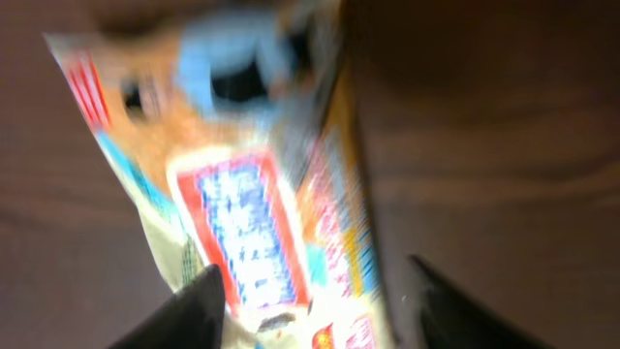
lens-to-point x=410, y=240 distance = 18.4 centimeters
camera range to point x=528, y=128 = 16.7 centimeters
point x=15, y=111 z distance from camera = 18.1 centimeters
estimated depth of point x=543, y=158 = 17.0 centimeters
